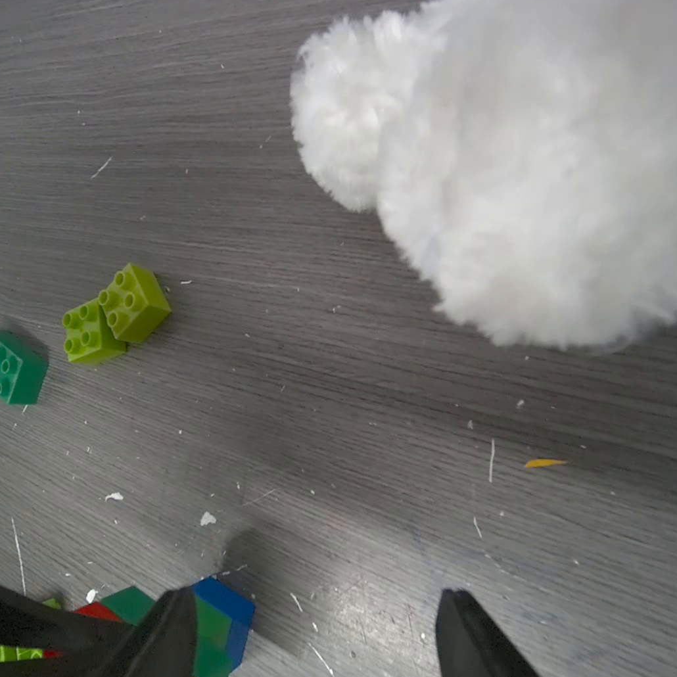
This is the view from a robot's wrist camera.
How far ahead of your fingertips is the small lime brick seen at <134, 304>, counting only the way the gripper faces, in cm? 18.0 centimetres.
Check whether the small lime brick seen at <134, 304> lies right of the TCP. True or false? False.
